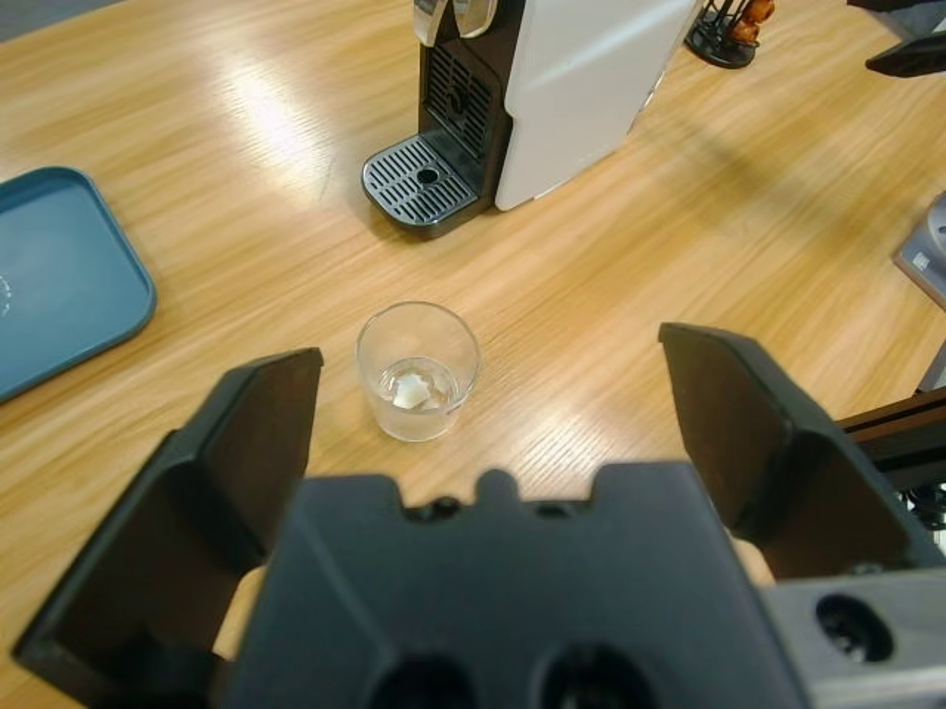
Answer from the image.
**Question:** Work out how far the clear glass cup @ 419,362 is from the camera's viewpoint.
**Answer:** approx. 33.5cm

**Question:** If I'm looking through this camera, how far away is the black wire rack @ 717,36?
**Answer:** approx. 54.9cm

